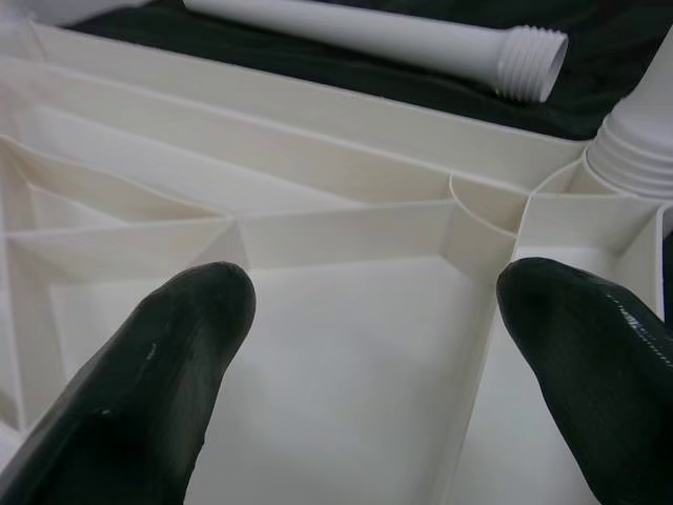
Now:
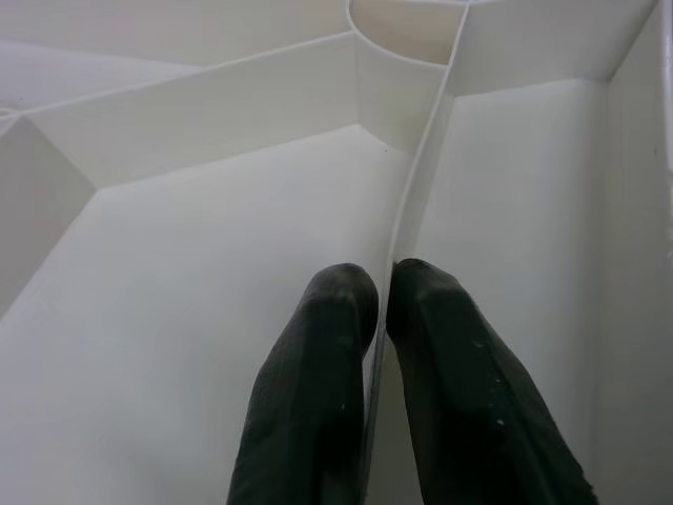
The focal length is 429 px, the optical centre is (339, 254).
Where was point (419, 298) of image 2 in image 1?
on the gripper
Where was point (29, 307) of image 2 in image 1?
out of view
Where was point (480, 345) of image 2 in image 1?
on the gripper
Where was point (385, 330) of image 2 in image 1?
on the gripper
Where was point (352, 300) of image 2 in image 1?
on the gripper
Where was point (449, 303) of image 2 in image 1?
on the gripper
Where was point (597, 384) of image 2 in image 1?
out of view
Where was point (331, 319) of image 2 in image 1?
on the gripper
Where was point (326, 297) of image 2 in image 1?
on the gripper
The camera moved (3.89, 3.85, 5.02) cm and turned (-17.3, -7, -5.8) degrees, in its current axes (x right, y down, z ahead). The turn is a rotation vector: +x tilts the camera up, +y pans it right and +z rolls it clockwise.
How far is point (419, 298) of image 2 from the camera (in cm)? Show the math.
In image 1: it moves with the camera, so can't triangulate
Depth ≈ 7.5 cm
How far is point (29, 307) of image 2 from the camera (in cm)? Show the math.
In image 1: out of view, so can't triangulate
Depth ≈ 14.7 cm
